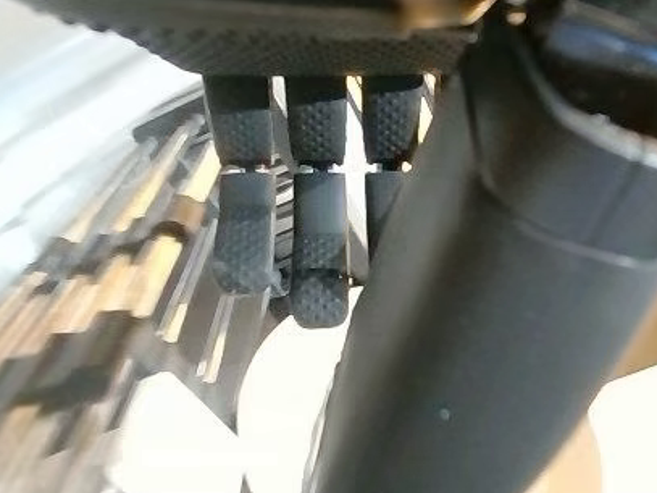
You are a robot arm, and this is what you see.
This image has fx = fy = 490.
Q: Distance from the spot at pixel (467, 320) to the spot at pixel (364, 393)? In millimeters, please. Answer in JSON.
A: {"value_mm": 22}
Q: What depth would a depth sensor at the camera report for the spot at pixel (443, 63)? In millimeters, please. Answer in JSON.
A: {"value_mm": 73}
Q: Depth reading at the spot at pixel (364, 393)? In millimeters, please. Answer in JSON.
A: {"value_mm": 71}
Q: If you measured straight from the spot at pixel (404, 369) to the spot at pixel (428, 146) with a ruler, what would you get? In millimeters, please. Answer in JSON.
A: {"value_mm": 29}
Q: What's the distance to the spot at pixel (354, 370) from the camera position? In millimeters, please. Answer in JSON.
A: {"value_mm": 73}
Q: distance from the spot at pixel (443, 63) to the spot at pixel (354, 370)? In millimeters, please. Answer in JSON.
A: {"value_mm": 48}
